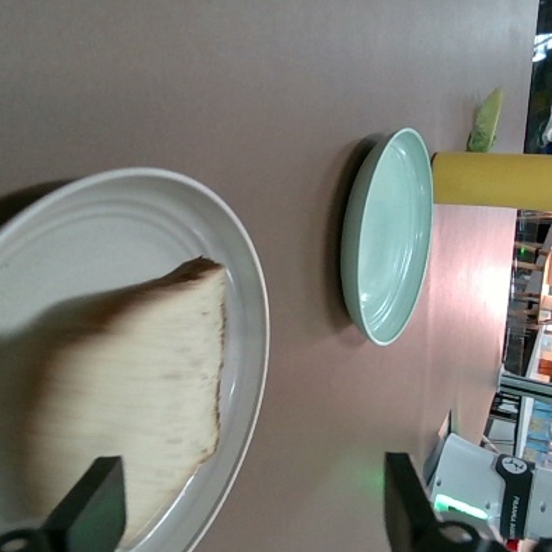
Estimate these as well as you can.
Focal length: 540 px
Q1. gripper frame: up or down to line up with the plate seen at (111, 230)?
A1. Up

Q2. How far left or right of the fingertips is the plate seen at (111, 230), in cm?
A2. 7 centimeters to the left

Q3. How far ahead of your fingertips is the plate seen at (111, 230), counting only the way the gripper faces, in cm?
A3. About 7 centimeters

